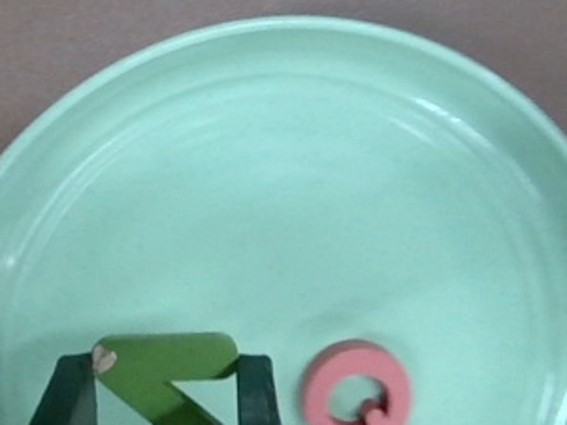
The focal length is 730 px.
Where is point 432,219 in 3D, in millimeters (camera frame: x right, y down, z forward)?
(44, 1, 224)

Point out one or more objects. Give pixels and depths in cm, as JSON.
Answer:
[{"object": "pale green plate", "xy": [358, 164], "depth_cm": 21.7}]

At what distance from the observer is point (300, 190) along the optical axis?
215 mm

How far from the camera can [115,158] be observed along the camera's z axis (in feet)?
0.651

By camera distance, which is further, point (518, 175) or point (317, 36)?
point (518, 175)

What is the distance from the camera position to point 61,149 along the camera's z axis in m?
0.186

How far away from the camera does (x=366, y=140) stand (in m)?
0.214

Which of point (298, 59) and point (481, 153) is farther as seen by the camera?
point (481, 153)

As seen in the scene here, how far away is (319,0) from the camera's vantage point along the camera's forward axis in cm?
21.1

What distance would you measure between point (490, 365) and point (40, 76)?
16.0cm

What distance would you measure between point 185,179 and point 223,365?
0.062m

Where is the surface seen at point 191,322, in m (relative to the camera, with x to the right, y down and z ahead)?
(-0.027, 0.032, 0.215)

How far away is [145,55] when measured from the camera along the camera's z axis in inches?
6.95

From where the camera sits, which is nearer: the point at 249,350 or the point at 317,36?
the point at 317,36

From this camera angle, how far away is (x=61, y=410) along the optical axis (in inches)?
5.32

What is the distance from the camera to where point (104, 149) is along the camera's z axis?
0.195m

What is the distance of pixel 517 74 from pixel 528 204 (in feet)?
0.131

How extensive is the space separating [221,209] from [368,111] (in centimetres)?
5.1
